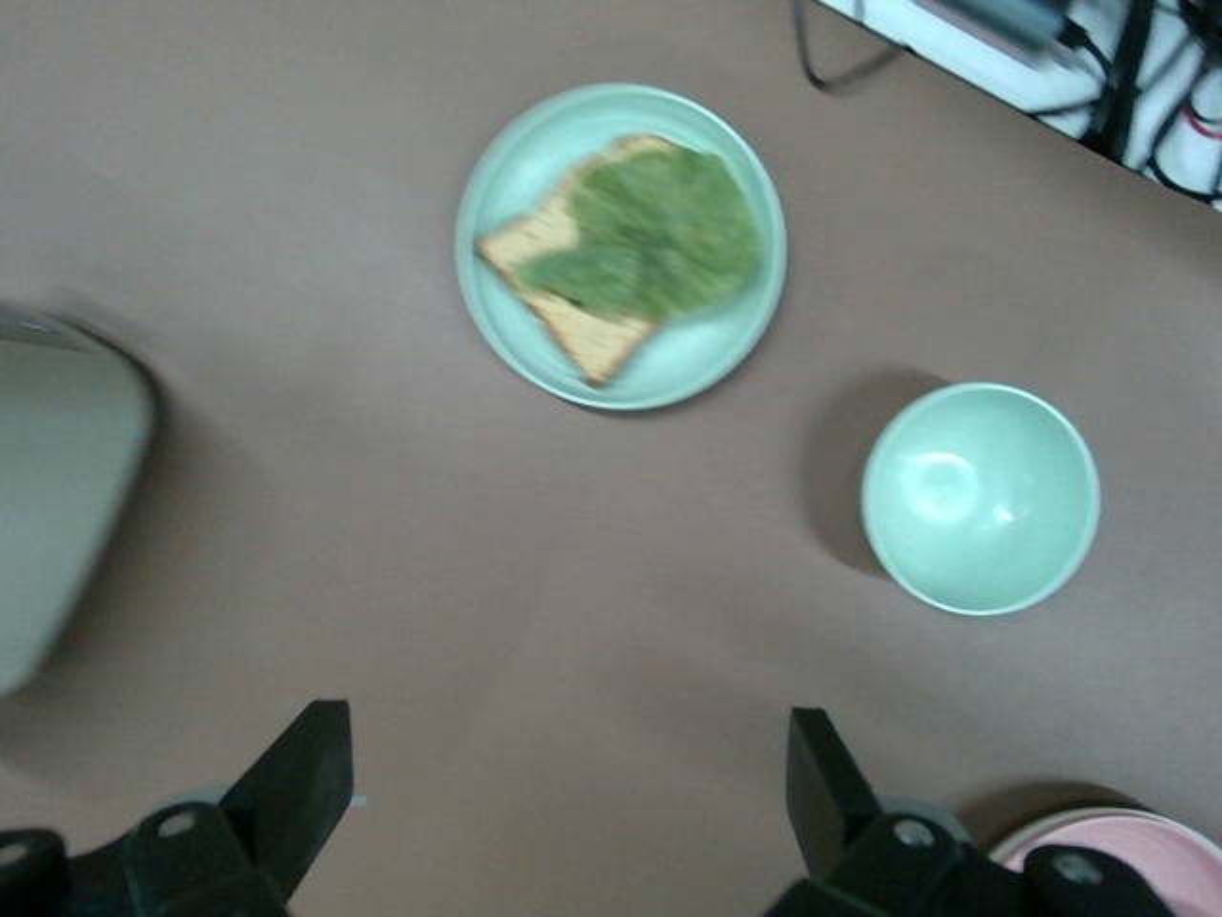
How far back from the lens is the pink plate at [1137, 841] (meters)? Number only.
0.463
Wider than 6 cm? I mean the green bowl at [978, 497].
Yes.
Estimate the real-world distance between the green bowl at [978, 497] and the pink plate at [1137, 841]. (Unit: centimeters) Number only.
23.9
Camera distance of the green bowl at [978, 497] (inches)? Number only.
18.3
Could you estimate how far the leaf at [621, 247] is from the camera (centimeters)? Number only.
44.1
